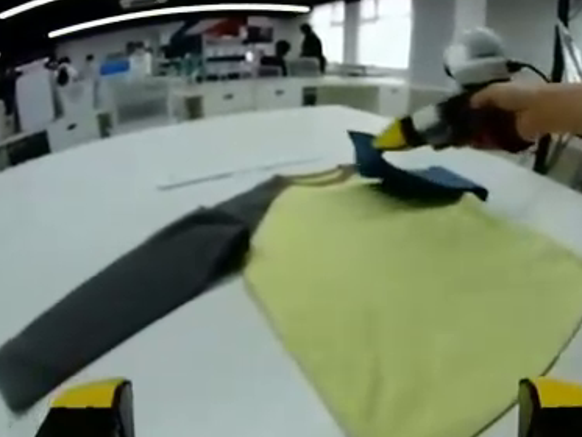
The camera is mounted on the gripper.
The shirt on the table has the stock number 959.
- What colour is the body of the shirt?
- Yellow-green
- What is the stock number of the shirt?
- 959
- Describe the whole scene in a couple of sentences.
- A long-sleeved shirt is spread out on a table in a large, bright office-like room, and a hand-held gripper with a person's hand on it reaches in from the right over one sleeve. In the background there are desks, cabinets, windows and a few people.
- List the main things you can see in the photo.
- Shirt, table, grippers, a hand, people, cabinets, windows, ceiling lights
- Range to the point seen at <450, 17>? (in centimetres)
- 326.8 cm
